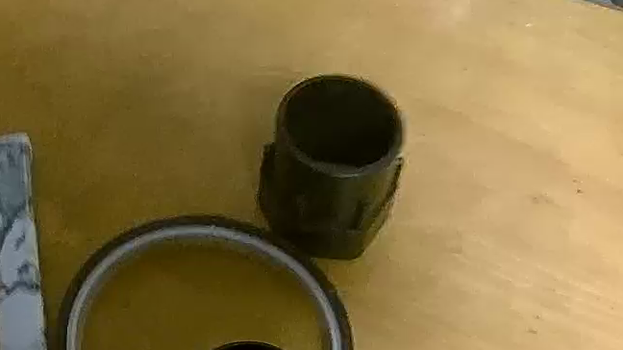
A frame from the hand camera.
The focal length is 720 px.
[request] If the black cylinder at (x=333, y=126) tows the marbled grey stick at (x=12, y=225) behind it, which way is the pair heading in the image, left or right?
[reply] Right.
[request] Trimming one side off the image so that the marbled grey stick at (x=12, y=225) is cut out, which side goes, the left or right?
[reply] Left.
